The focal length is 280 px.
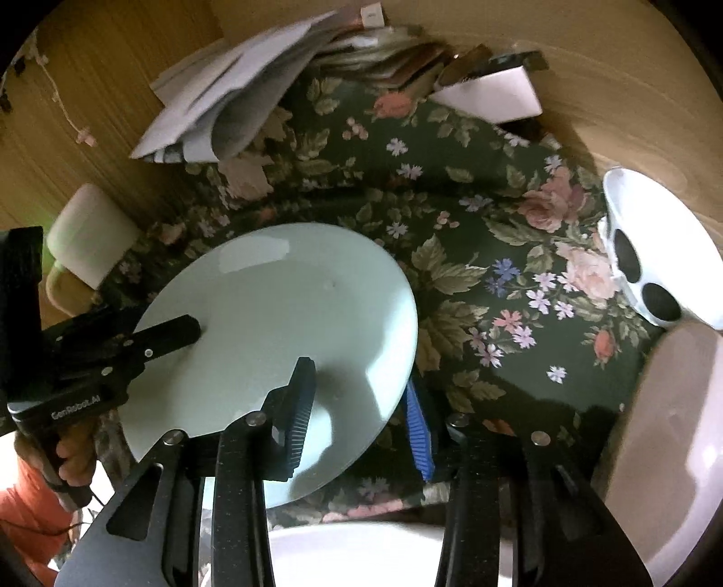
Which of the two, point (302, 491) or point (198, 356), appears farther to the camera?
point (198, 356)

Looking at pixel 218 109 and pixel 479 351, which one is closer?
pixel 218 109

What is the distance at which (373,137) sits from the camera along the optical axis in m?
0.142

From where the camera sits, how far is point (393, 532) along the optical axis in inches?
2.99

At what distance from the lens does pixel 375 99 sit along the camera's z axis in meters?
0.123

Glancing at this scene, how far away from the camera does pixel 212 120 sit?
0.102m

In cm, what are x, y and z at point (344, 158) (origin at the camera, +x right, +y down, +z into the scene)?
(-0.6, -8.8, 15.9)

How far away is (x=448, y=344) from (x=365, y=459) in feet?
0.245

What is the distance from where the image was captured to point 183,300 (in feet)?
0.530

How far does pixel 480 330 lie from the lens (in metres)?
0.141

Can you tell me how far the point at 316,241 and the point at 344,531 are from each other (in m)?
0.150

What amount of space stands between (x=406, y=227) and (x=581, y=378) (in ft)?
0.497

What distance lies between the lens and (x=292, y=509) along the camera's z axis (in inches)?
4.42

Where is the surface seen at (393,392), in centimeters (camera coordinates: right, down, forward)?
(1.6, 3.8, 10.8)

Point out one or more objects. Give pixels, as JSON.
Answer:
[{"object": "white spotted bowl", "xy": [651, 252]}]

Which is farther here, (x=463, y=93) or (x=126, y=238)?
(x=126, y=238)

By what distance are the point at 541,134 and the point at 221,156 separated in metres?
0.207

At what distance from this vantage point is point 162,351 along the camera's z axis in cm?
13.2
